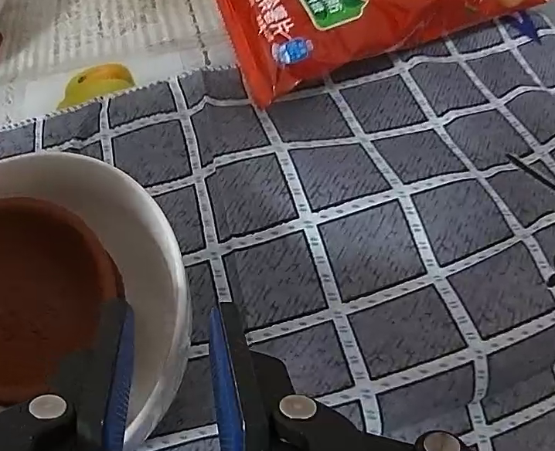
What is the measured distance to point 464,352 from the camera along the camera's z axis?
0.522 feet

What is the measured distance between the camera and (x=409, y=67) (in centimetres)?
25.1

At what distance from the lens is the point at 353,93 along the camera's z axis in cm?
24.8

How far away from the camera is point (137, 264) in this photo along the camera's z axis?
14.9cm

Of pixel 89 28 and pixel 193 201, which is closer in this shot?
pixel 193 201

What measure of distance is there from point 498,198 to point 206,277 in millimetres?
135

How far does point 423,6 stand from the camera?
21.9 centimetres

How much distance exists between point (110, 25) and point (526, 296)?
29.0 centimetres

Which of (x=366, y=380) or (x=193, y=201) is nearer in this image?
(x=366, y=380)

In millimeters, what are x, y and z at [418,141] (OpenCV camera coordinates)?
(71, -40, 227)

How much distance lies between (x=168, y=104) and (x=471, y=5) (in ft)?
0.58

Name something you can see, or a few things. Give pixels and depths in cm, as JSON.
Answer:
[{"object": "white bowl", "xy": [151, 263], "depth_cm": 14.6}, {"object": "brown dish", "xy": [22, 296], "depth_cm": 14.4}]

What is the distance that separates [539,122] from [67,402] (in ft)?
0.81

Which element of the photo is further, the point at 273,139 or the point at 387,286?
the point at 273,139

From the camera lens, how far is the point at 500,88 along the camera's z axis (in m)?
0.24

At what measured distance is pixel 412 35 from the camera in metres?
0.23

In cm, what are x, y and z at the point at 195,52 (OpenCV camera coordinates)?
(-4.5, -10.0, 25.9)

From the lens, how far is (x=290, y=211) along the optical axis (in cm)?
20.4
